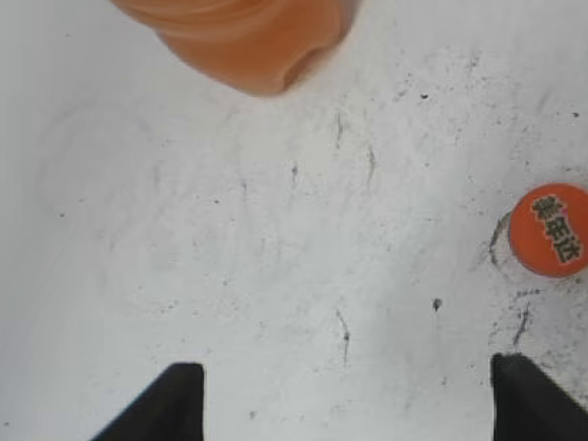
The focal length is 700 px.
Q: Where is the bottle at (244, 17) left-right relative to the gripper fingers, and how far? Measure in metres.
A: The TCP must translate sideways to align with the bottle at (244, 17), by 0.023 metres left.
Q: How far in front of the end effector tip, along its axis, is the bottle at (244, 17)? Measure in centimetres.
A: In the pointing direction, the distance still to close between the jaws and the bottle at (244, 17) is 8.1 centimetres.
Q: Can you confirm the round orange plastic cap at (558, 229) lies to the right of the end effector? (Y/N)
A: Y
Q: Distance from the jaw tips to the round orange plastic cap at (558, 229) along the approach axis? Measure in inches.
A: Ignoring sideways offset, the round orange plastic cap at (558, 229) is ahead of the fingertips along the tool axis by 4.0 inches.
